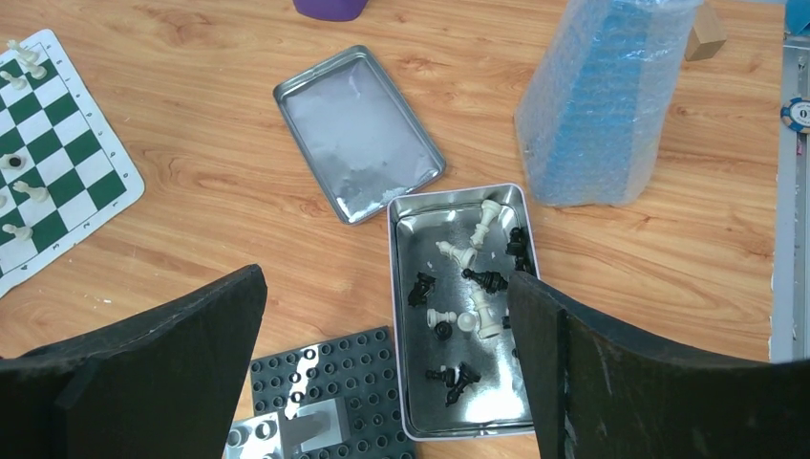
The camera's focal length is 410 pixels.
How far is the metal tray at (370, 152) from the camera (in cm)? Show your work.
True size ~ 12.3 cm
Edge pixels: (306, 161), (406, 103)
Size in the image = sqrt((406 - 306)**2 + (161 - 103)**2) = 116 px
Distance = focal length * true size / size in the image = 410 * 12.3 / 116 = 43.5 cm
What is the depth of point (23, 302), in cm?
41.7
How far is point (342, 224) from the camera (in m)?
0.40
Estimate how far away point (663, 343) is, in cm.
7.6
